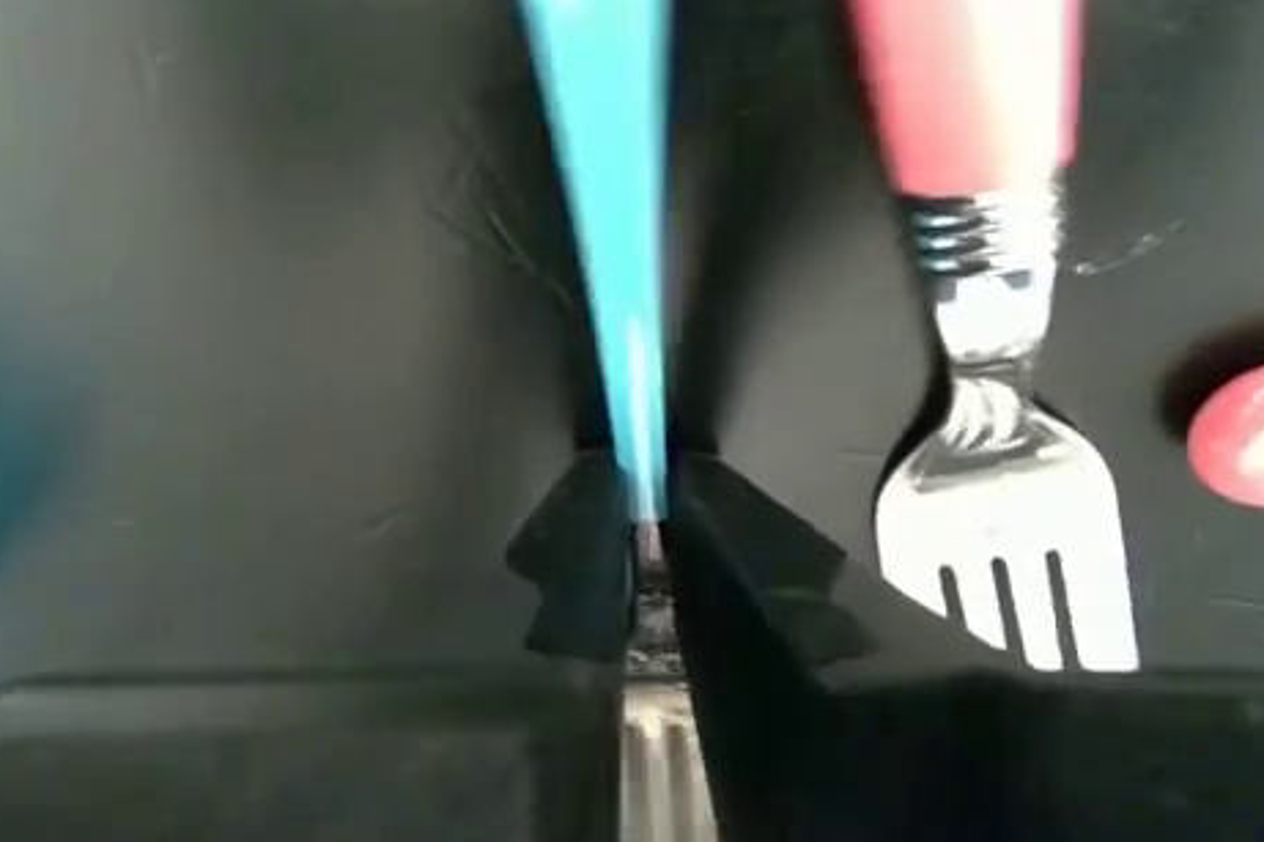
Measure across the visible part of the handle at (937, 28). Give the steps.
Actual size ~ 1.7 cm
Opposite edges: (856, 28), (1076, 28)
Size in the image = 1076 - 856 = 220 px
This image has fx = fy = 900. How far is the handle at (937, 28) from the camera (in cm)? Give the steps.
Distance = focal length * actual size / size in the image = 900 * 1.7 / 220 = 7.0 cm
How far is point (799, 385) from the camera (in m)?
0.099
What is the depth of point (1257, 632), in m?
0.116
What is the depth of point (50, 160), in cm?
9.1
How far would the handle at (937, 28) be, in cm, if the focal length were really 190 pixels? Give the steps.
Distance = focal length * actual size / size in the image = 190 * 1.7 / 220 = 1.5 cm
